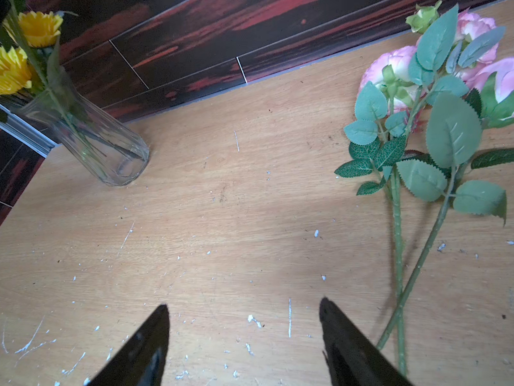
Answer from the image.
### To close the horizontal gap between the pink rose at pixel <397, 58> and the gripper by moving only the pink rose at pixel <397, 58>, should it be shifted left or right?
Left.

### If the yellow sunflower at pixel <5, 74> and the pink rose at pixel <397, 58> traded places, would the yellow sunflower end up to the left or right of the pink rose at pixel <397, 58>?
Right.

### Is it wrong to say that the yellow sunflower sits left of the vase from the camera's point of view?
No.

